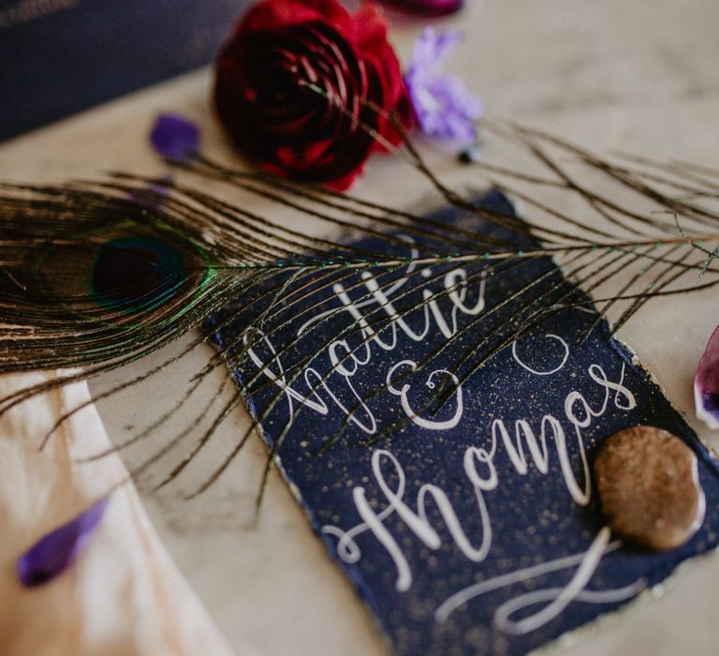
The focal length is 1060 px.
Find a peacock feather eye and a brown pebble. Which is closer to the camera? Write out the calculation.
Peacock feather eye: at (137, 274), depth ≈ 24.8 cm
Brown pebble: at (650, 487), depth ≈ 22.1 cm
Comparison: 22.1 < 24.8
Closer: brown pebble
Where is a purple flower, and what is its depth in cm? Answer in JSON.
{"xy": [440, 89], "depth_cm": 29.2}
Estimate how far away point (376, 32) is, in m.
0.269
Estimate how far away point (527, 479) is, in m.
0.228
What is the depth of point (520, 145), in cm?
29.5
